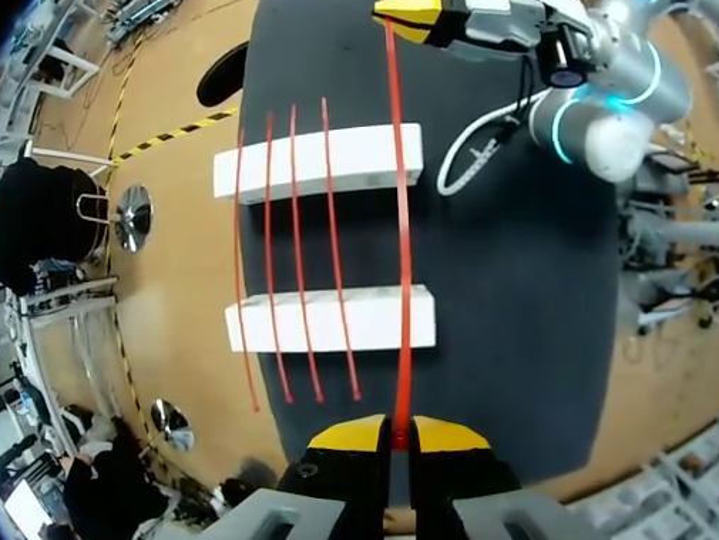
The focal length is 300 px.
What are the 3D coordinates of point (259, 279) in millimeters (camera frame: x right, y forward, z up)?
(-169, 492, -15)

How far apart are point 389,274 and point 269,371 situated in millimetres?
276

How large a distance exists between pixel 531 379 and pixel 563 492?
5.816 feet

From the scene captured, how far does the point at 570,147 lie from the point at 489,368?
1.239ft

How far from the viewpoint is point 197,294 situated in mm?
1355

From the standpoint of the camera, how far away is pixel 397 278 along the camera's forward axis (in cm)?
46.8

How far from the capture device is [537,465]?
0.469 metres

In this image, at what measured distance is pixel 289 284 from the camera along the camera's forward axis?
488 millimetres

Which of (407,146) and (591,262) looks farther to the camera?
(591,262)

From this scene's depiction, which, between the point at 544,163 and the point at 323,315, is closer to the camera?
the point at 323,315

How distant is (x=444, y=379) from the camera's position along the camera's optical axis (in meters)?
0.475

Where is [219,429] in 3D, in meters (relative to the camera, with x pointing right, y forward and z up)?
(-0.837, 1.426, -0.883)

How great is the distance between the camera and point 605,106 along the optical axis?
0.229 meters

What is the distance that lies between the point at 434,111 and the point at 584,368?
1.806ft

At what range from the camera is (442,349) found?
47.1cm

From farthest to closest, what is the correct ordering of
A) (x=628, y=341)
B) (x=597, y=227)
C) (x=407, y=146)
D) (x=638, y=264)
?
(x=628, y=341)
(x=638, y=264)
(x=597, y=227)
(x=407, y=146)

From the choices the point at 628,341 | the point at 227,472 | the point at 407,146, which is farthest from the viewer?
the point at 227,472

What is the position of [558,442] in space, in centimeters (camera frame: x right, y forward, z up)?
(41.2, 45.9, -36.7)

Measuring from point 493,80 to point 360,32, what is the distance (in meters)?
0.259

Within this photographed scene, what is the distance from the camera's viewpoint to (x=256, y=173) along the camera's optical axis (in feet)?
1.197

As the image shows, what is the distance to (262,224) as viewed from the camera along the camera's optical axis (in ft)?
1.584

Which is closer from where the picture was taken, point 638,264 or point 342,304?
point 342,304

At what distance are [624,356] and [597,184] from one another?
1397 mm
